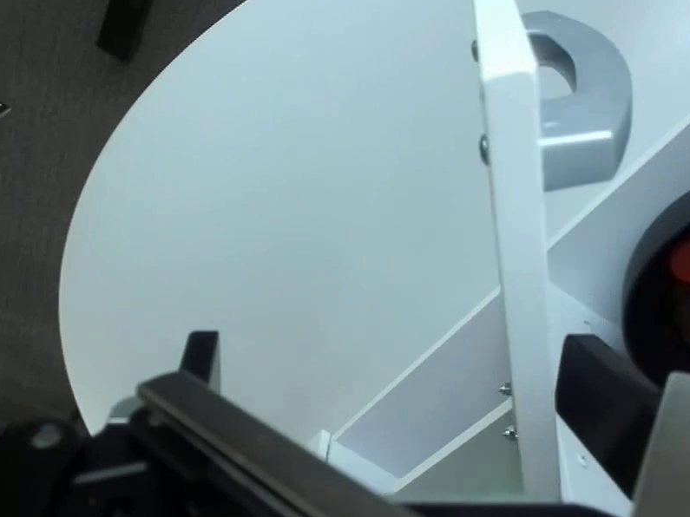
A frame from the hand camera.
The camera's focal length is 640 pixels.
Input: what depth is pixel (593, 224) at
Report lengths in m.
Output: 0.434 metres
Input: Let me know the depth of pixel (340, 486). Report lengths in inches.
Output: 3.4 inches
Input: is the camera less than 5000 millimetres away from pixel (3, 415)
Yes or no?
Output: yes
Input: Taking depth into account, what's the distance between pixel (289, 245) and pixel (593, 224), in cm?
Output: 25.2 centimetres
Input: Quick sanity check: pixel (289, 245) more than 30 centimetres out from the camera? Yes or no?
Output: yes
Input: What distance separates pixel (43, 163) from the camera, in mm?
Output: 1452 millimetres
